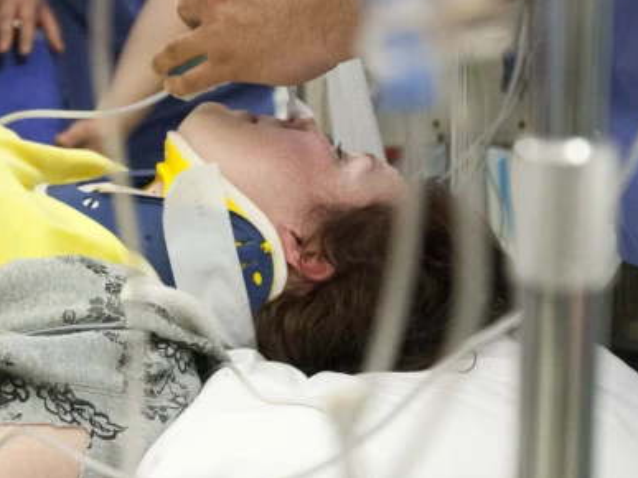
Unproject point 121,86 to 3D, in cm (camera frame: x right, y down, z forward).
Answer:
(-34, -26, 207)

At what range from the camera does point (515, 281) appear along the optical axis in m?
0.59

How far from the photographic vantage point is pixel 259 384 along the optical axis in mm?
1357

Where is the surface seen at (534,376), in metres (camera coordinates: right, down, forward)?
(0.10, 0.06, 0.56)

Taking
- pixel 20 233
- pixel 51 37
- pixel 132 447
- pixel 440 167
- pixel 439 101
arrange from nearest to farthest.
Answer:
pixel 439 101 → pixel 132 447 → pixel 20 233 → pixel 440 167 → pixel 51 37

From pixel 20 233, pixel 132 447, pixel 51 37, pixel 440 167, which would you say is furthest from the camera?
pixel 51 37

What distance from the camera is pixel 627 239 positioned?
3.95 ft

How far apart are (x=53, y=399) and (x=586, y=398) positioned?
2.44 feet

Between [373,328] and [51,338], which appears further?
[373,328]

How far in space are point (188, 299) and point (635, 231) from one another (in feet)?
1.64

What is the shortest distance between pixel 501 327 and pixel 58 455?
0.55m

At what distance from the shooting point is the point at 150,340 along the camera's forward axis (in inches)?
52.0

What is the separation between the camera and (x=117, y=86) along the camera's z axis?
2071 millimetres

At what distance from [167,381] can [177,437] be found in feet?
0.45

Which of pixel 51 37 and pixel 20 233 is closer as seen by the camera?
pixel 20 233

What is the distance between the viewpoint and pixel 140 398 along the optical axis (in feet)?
4.12

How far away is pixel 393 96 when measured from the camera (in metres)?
0.53

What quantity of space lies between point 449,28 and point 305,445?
70 centimetres

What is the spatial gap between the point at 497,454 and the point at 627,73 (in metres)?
0.39

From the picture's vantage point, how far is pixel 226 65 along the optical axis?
4.33 feet

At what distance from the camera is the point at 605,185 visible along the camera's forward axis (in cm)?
55

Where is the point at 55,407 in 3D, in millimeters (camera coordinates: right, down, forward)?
(-257, 165, 1175)
